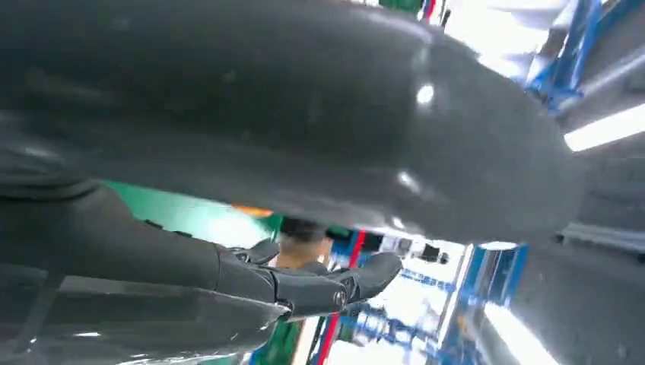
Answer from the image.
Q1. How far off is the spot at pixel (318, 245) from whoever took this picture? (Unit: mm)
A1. 972 mm

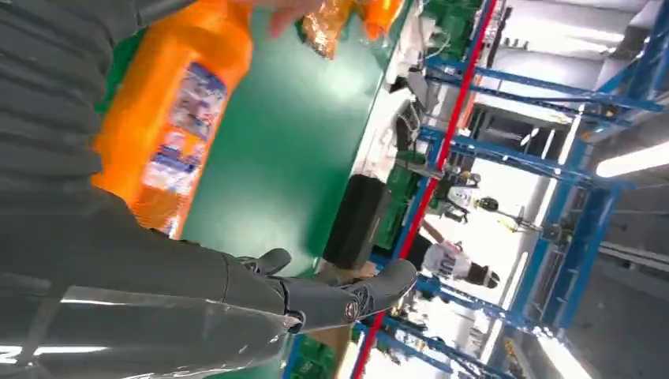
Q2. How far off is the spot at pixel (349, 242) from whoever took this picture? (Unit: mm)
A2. 871 mm

